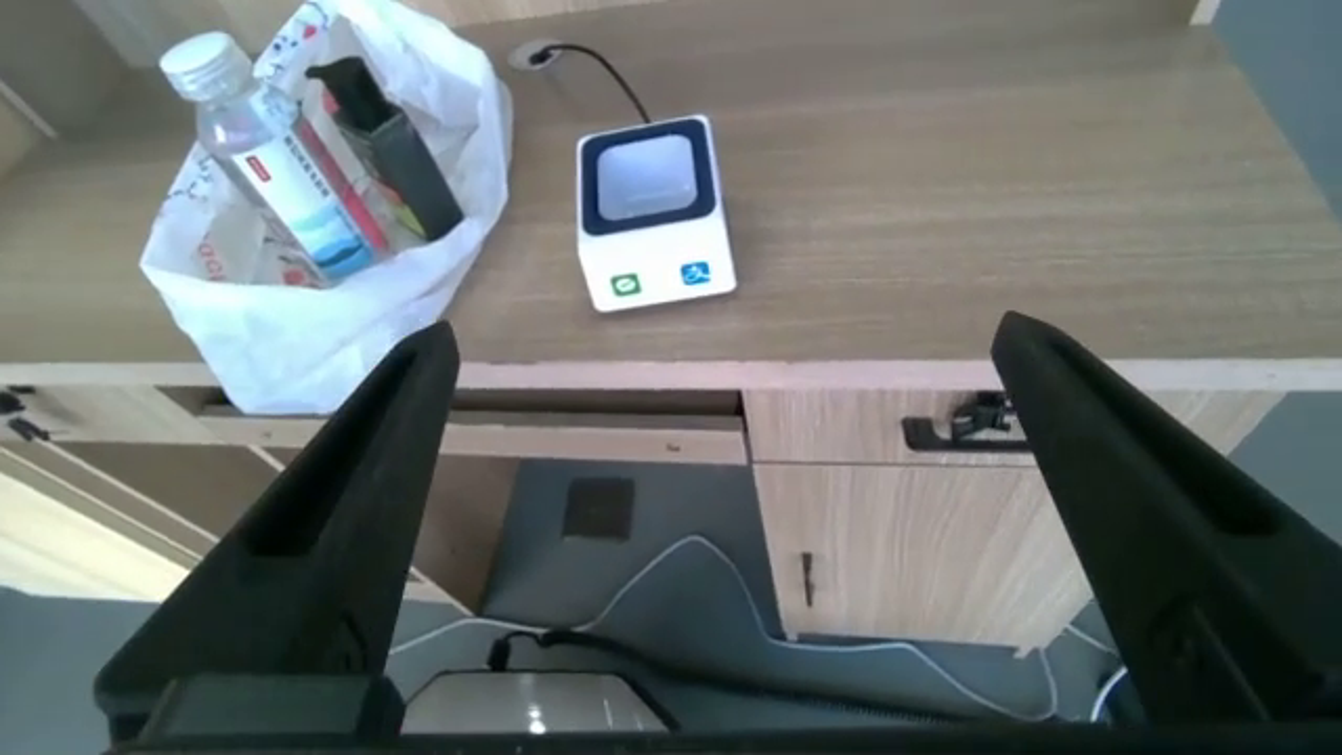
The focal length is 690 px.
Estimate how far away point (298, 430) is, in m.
0.604
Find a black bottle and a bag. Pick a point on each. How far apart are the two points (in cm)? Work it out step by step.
Black bottle: pixel (380, 133), depth ≈ 48.0 cm
Bag: pixel (290, 338), depth ≈ 43.4 cm
Gap in the image plane ≈ 15.2 cm
Depth gap = 48.0 − 43.4 = 4.6 cm
Straight-line distance = √(gap in the image plane² + depth gap²) = √(15.2² + 4.6²) = 15.9 cm
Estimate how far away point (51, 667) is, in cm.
111.5
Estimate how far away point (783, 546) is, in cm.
65.8
